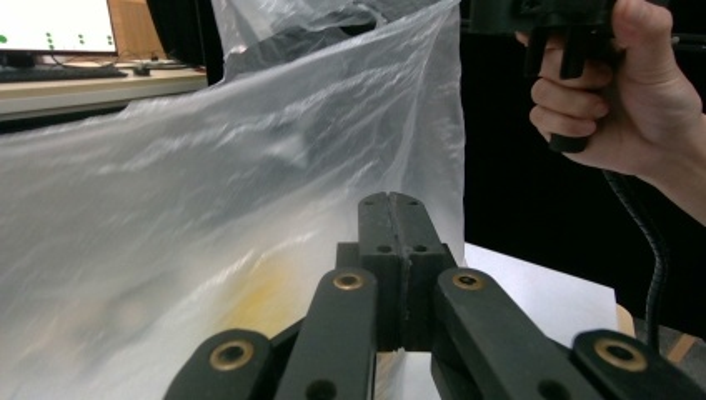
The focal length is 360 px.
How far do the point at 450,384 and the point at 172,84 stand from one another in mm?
1756

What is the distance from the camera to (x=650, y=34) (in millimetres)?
189

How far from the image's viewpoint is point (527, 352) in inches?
2.13

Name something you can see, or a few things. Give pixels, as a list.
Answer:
- monitor (54,25)
- bag (207,207)

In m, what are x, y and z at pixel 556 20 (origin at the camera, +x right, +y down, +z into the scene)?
(0.106, -0.094, 0.187)

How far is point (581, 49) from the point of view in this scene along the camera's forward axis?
0.661ft

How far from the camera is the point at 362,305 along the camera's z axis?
0.211ft

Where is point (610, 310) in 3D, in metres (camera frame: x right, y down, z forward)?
(0.340, 0.146, 0.474)

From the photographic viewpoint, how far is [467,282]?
2.92 inches

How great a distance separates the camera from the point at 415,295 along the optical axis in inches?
3.21

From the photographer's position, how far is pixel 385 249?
8.6cm

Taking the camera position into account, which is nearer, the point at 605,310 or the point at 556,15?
the point at 556,15

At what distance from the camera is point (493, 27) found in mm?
181

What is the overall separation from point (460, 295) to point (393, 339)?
0.074 ft

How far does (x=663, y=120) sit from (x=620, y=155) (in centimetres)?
3.5

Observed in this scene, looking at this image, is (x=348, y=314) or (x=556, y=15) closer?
(x=348, y=314)

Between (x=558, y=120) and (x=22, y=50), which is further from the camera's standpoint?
(x=22, y=50)

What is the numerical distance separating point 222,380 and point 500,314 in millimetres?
47
